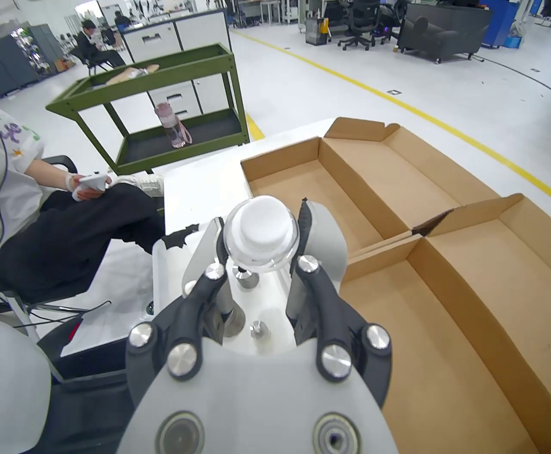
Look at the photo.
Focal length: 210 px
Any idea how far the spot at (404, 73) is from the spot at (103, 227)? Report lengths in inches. Somewhere around 122.5 in.
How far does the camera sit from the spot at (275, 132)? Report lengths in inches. Around 69.9 in.
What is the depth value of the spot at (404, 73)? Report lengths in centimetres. About 222.7 cm.
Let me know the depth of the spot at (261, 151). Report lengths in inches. I'd say 24.3 in.
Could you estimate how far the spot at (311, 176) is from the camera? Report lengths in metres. Estimated at 0.516 m.
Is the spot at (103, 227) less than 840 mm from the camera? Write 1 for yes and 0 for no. 1
